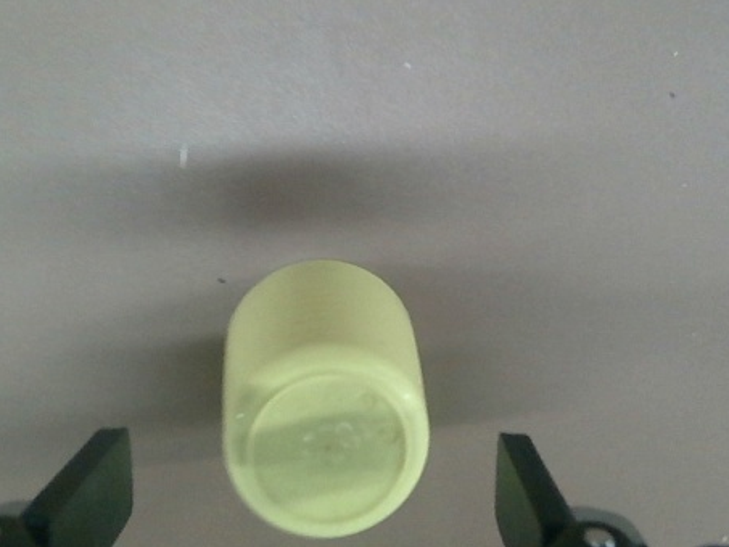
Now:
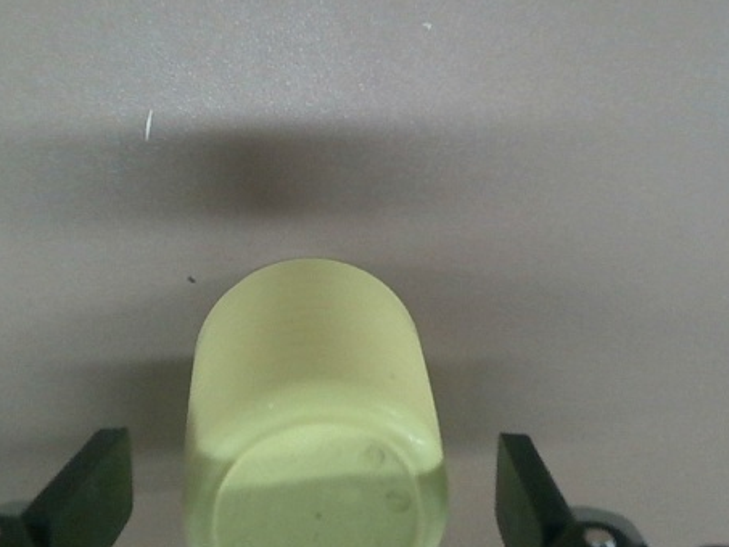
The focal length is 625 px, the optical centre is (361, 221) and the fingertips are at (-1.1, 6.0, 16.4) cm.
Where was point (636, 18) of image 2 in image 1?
[581, 51]
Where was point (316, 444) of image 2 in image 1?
[324, 394]
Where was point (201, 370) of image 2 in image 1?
[233, 347]
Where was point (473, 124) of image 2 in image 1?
[449, 144]
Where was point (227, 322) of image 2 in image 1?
[253, 310]
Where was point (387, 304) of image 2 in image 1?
[382, 294]
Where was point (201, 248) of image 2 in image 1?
[230, 254]
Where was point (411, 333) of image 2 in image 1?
[403, 317]
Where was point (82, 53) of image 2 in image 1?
[129, 100]
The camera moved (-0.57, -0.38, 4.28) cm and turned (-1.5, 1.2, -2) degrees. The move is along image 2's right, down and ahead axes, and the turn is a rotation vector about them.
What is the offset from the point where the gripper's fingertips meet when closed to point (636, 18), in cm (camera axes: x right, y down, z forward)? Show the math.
Match in image 1: (581, 51)
Lens distortion: small
Corrected for the turn = (581, 51) rotated by (1.5, -1.2, 2) degrees = (574, 42)
Parallax in x = 574 - 636 = -62 px
Pixels from centre = 574 - 361 = 213 px
Depth = (focal length · move right - pixels from centre · move ahead) / parallax = (625 · (-0.57) - 213 · 4.28) / (-62) = (-356.25 - 911.64) / (-62) = -1267.89 / (-62) = 20.4 cm
Right of the camera = (x - centre x) · depth / focal length = (636 - 361) · 20.4 / 625 = 9.0 cm
Down from the camera = (y - centre y) · depth / focal length = (18 - 221) · 20.4 / 625 = -6.6 cm
Offset = (right, down, depth) - fingertips = (9.0, -6.6, 20.4) - (-1.1, 6.0, 16.4) = (10.1, -12.6, 4.0) cm
Between the fingers? no
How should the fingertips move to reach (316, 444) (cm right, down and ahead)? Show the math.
Match in image 1: (324, 394)
Lens distortion: small
Corrected for the turn = (324, 394) rotated by (1.5, -1.2, 2) degrees = (305, 375)
Parallax in y = 375 - 444 = -69 px
Pixels from centre = 375 - 221 = 154 px
Depth = (focal length · move down - pixels from centre · move ahead) / parallax = (625 · (-0.38) - 154 · 4.28) / (-69) = (-237.5 - 659.12) / (-69) = -896.62 / (-69) = 13.0 cm
Right of the camera = (x - centre x) · depth / focal length = (316 - 361) · 13.0 / 625 = -0.9 cm
Down from the camera = (y - centre y) · depth / focal length = (444 - 221) · 13.0 / 625 = 4.6 cm
Offset = (right, down, depth) - fingertips = (-0.9, 4.6, 13.0) - (-1.1, 6.0, 16.4) = (0.2, -1.4, -3.4) cm
Between the fingers? maybe
